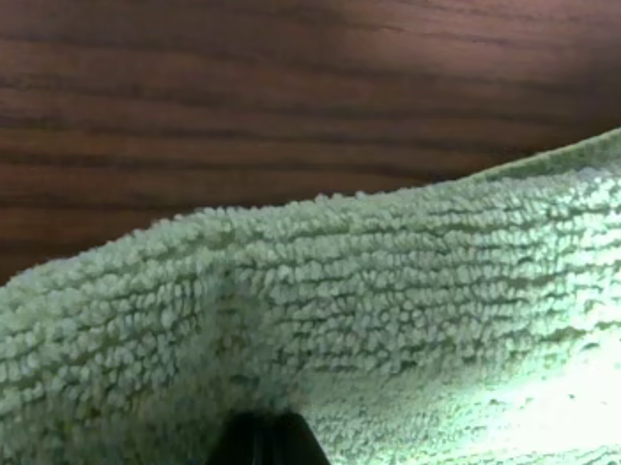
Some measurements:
[request] is the surface at x=471, y=7 nearer to camera compared to the surface at x=243, y=160
Yes or no?
[reply] No
[request] Next, the distance between the surface at x=161, y=365 and the surface at x=471, y=7. Give it in centimetres.
[reply] 8.9
[request] Would the surface at x=443, y=23 be more than 20 cm from the camera in this shot? Yes or no?
[reply] No
[request] What's the spatial distance between the surface at x=416, y=182 and the surface at x=184, y=372 in centimetres?
[reply] 5.7
